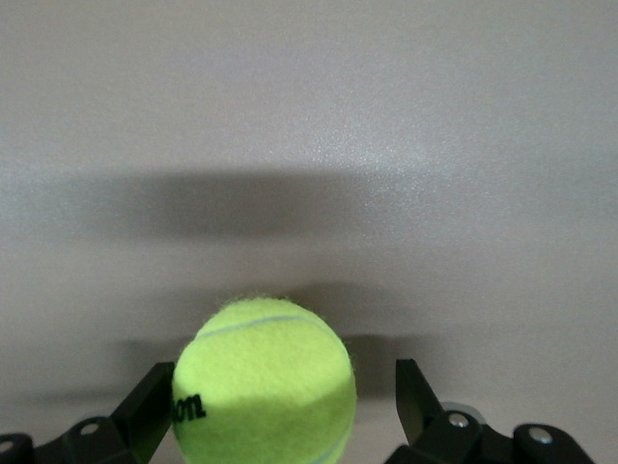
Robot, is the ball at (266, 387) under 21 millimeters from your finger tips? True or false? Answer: False.
